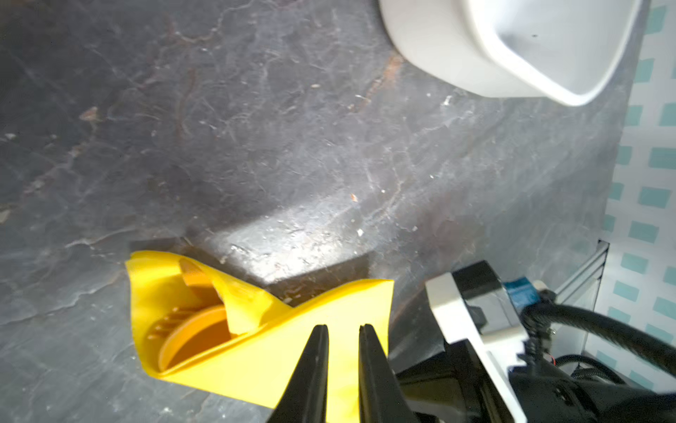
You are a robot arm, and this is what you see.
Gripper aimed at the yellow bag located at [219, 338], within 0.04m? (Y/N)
N

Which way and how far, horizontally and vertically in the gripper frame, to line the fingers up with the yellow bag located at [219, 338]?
0.061m left, 0.022m down

